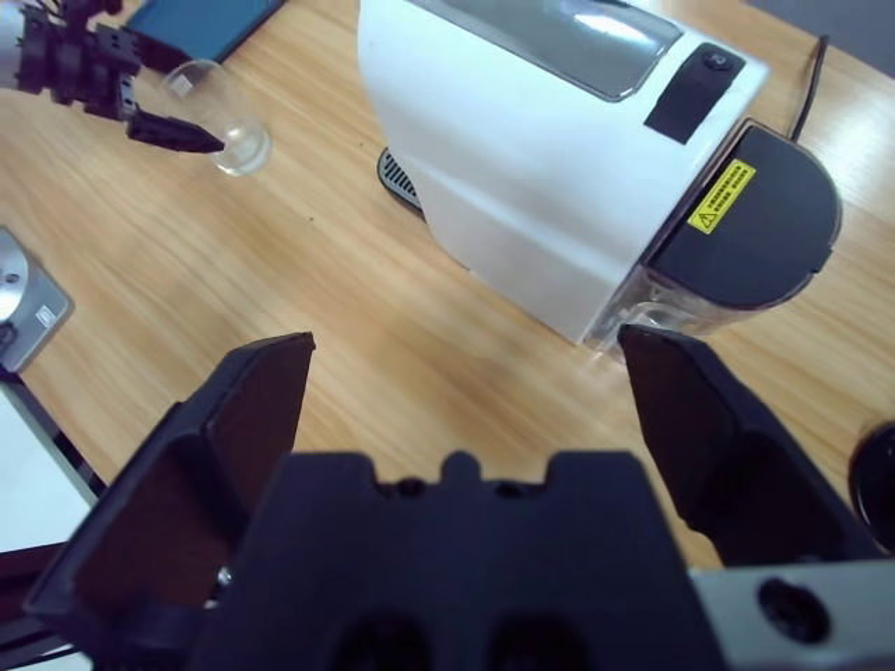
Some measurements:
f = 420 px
Keeping the machine seen at [576, 154] where it is, which way must the black lid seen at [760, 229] be moved to reach it, right or left?

Left

Is the black lid narrow enough to fit in the gripper, which opens to 4.6 cm?

No

